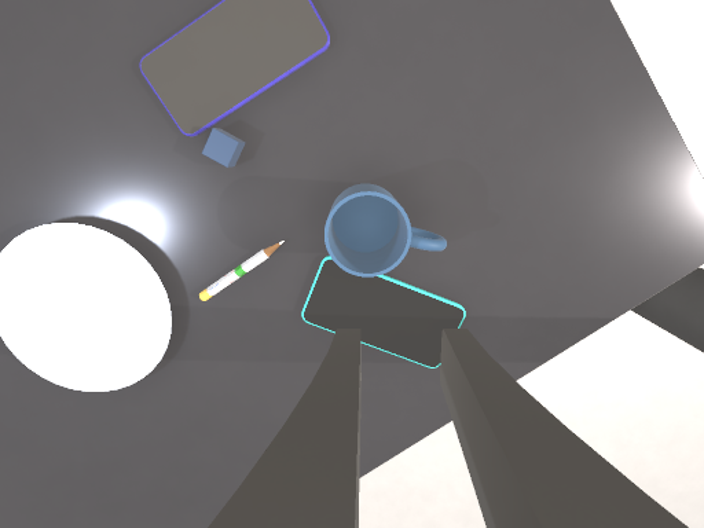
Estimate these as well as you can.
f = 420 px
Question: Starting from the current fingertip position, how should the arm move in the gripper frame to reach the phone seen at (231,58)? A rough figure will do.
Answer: 13 centimeters to the left, 14 centimeters up, 27 centimeters forward

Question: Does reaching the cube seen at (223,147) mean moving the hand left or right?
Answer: left

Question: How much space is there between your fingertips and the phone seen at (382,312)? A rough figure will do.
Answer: roughly 30 centimeters

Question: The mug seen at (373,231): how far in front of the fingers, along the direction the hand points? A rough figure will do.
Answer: roughly 28 centimeters

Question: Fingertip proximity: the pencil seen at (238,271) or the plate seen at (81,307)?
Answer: the pencil

